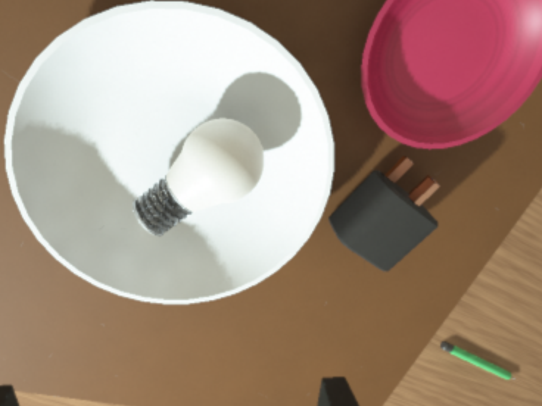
By my estimate, the bulb at 203,175 is 21.0cm from the camera.
Along the camera's viewing axis, the spot at 109,369 is 32.7cm out.
Of the pen at 476,361 and the bowl at 134,128, the one nearer the lens is the bowl.
The segment joining the pen at 476,361 and the bulb at 203,175 has a length of 29.7cm.
The estimated depth of the spot at 81,37 from the camera is 18.8cm.
